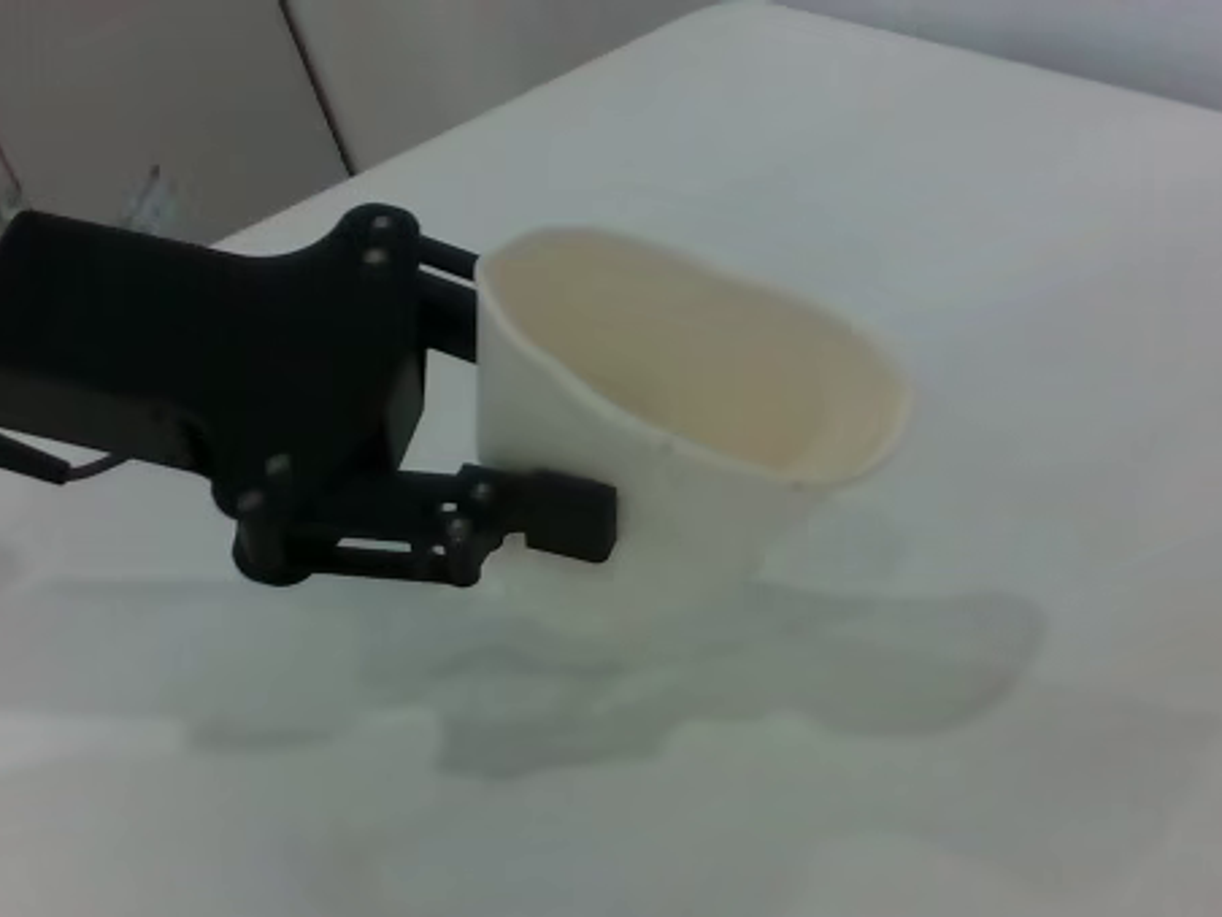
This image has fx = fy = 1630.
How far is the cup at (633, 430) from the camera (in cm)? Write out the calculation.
Actual span ≈ 8.6 cm
Edge pixels: (479, 433), (901, 426)
Span in the image = √((901 − 479)² + (433 − 426)²) = 422 px
Depth = focal length × actual span / span in the image = 1630 × 8.6 / 422 = 33.2 cm
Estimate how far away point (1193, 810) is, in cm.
33.1
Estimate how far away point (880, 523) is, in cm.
42.9
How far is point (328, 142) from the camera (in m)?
1.437
